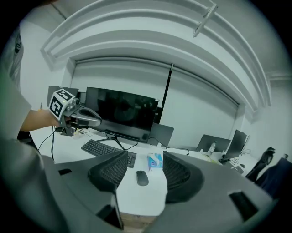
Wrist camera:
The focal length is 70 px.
Quick one: depth of the mouse located at column 142, row 178? A rough figure will do. Answer: 31 centimeters.
How do the surface at column 136, row 125 and the surface at column 130, row 173 compare, which is closer to the camera? Answer: The surface at column 130, row 173.
distance from camera to the surface at column 203, row 76? A rough figure will do. Answer: 72 centimeters.
how far away is the surface at column 187, row 68 from the camera in this shot
A rough figure will do. Answer: 72 centimeters.
Estimate the camera's range to the surface at column 149, row 132. A rough figure will do. Answer: 53 centimeters.
